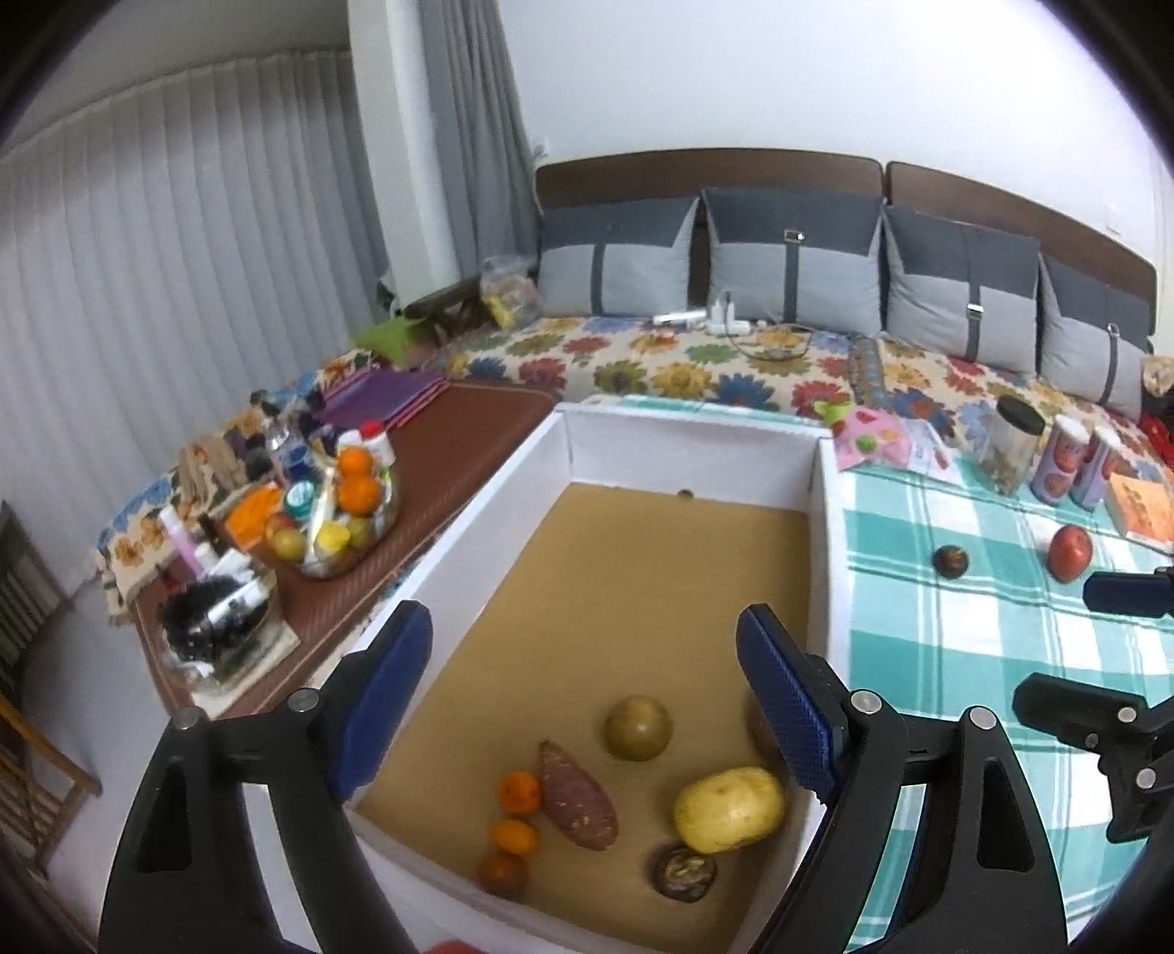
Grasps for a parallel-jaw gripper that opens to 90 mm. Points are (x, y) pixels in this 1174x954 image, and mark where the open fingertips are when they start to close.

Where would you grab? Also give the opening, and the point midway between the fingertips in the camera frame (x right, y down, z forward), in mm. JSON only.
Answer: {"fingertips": [[594, 738], [685, 733]], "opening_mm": 66, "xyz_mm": [42, 180, 289]}

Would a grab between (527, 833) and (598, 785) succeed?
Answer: No

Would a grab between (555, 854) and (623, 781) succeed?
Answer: Yes

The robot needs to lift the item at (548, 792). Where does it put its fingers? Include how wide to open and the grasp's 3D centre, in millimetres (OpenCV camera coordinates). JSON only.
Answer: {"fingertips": [[551, 840], [619, 788]], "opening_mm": 60, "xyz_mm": [3, 221, 246]}

